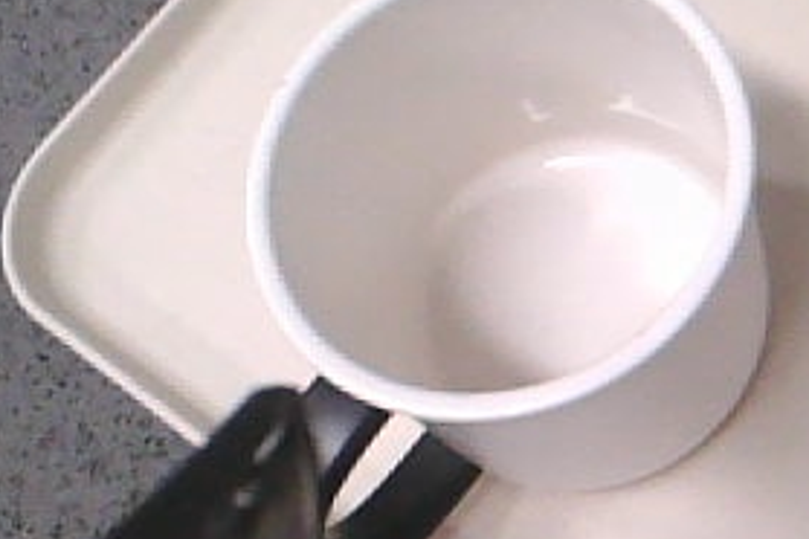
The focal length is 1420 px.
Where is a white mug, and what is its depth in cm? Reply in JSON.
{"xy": [505, 239], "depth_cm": 34.8}
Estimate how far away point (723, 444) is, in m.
0.32
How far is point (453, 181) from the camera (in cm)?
35.0
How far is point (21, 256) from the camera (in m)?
0.36
